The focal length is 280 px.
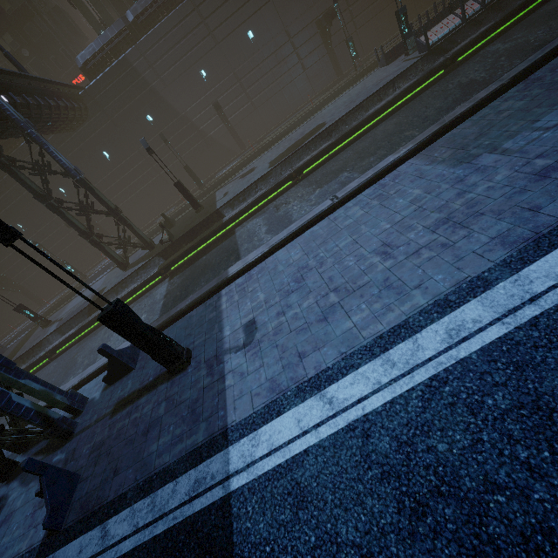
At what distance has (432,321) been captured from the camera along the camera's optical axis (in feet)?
15.0

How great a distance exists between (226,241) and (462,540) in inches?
593

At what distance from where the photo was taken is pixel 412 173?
801cm

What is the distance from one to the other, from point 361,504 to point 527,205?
18.7 ft

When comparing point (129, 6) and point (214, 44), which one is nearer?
point (214, 44)

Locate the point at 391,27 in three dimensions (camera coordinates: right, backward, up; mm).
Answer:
(11018, -27438, 24737)

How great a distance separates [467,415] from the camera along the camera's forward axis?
347cm

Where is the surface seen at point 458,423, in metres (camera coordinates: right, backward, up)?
(2.23, -3.46, -1.79)

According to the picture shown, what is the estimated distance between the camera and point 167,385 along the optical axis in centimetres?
746

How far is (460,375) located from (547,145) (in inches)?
221

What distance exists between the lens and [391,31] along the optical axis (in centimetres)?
2761

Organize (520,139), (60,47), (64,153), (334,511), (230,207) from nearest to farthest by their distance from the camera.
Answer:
(334,511) → (520,139) → (230,207) → (64,153) → (60,47)

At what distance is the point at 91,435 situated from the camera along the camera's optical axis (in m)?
7.85

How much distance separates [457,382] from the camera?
149 inches

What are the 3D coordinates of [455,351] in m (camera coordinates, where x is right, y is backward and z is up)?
(2.57, -4.06, -1.06)

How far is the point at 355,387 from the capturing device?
4.53 m

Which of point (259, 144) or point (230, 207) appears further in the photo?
point (259, 144)

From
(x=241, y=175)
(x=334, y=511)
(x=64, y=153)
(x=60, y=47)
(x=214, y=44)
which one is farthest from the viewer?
(x=60, y=47)

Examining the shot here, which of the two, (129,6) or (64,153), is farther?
(129,6)

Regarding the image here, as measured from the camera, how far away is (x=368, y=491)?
349 centimetres

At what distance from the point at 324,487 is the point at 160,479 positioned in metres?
3.50

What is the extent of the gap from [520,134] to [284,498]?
29.6ft

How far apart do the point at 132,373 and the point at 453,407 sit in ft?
29.3
